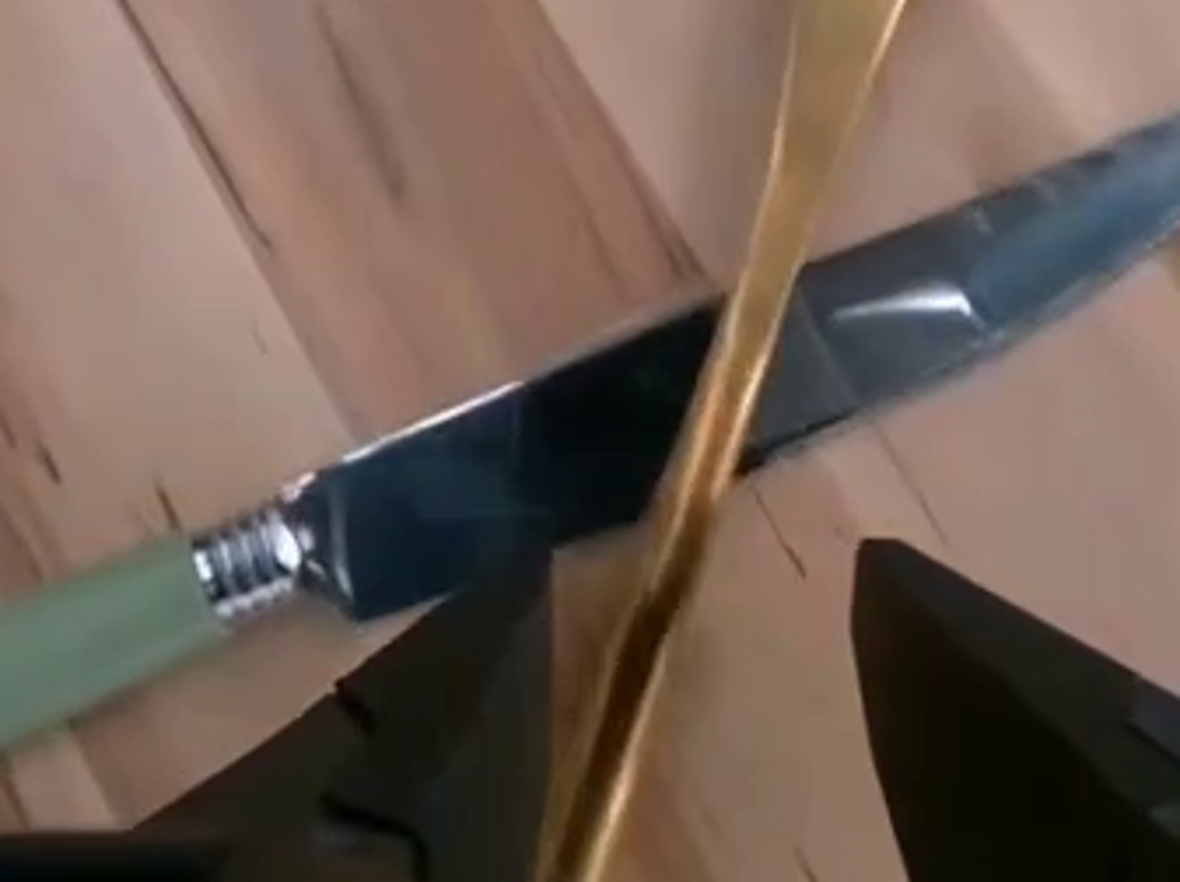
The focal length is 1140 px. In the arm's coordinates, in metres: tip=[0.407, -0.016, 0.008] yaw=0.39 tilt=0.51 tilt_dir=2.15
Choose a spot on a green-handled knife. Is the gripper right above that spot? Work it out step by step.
Green-handled knife: pixel (618, 481)
Where the gripper would land: (715, 585)
Error right in the image ≈ -0.011 m
Error up in the image ≈ 0.011 m
Image right, in the arm's axes = (cos(yaw), sin(yaw)) = (cos(0.39), sin(0.39)) = (0.925, 0.380)
Image up, in the arm's axes = (-sin(yaw), cos(yaw)) = (-0.380, 0.925)
Move = error right × image right + error up × image up = -0.011 × (0.925, 0.380) + 0.011 × (-0.380, 0.925) = (-0.014, 0.006) m
New position = tip + move = (0.407, -0.016) + (-0.014, 0.006) = (0.393, -0.010) m
Length of the move = √((-0.014)² + 0.006²) = 0.015 m
Lined up (within 0.02 m)? 0.015 < 0.02, so yes
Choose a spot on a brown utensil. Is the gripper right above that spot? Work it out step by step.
Brown utensil: pixel (775, 292)
Where the gripper would land: (715, 585)
Error right in the image ≈ 0.007 m
Error up in the image ≈ 0.032 m
Image right, in the arm's axes = (cos(yaw), sin(yaw)) = (cos(0.39), sin(0.39)) = (0.925, 0.380)
Image up, in the arm's axes = (-sin(yaw), cos(yaw)) = (-0.380, 0.925)
Move = error right × image right + error up × image up = 0.007 × (0.925, 0.380) + 0.032 × (-0.380, 0.925) = (-0.006, 0.032) m
New position = tip + move = (0.407, -0.016) + (-0.006, 0.032) = (0.401, 0.016) m
Length of the move = √((-0.006)² + 0.032²) = 0.033 m
Lined up (within 0.02 m)? 0.033 ≥ 0.02, so no
